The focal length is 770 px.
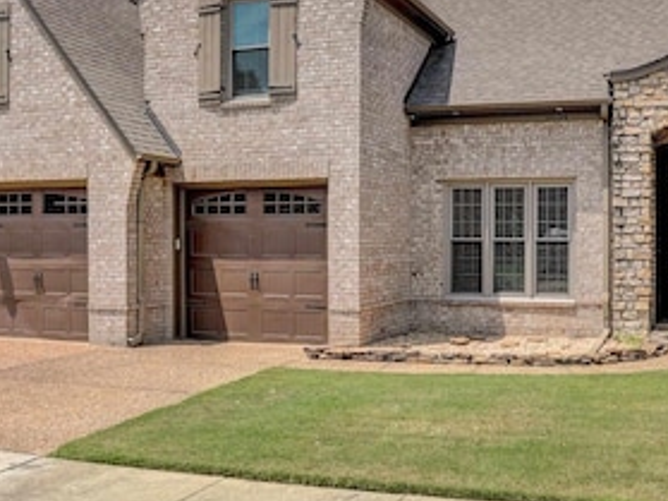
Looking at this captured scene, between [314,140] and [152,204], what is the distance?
3.13 m

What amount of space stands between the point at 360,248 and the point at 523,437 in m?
5.74

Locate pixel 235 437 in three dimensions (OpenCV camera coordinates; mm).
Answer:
(-842, 1696, 7590)

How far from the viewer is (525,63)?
43.6 ft

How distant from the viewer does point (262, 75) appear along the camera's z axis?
1317 centimetres

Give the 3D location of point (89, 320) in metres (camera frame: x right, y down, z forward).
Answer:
(-3.93, 1.10, 14.08)

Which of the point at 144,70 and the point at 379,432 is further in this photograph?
the point at 144,70

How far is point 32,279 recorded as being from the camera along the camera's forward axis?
49.0 feet

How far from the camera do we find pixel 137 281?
542 inches

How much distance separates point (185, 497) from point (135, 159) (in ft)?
26.0

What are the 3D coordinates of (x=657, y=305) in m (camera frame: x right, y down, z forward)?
(5.91, 1.04, 13.48)

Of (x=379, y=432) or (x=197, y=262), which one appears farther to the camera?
(x=197, y=262)

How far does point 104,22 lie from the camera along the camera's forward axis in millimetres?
15718

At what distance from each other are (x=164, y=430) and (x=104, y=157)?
22.2 ft

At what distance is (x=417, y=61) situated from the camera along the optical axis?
14085 mm

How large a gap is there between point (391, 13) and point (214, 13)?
2937mm

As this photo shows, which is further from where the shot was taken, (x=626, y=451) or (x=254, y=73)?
(x=254, y=73)

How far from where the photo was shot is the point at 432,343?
40.7 feet

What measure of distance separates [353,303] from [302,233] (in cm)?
159

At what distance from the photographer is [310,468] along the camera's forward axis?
6565mm

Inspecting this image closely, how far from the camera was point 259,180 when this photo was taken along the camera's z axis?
517 inches
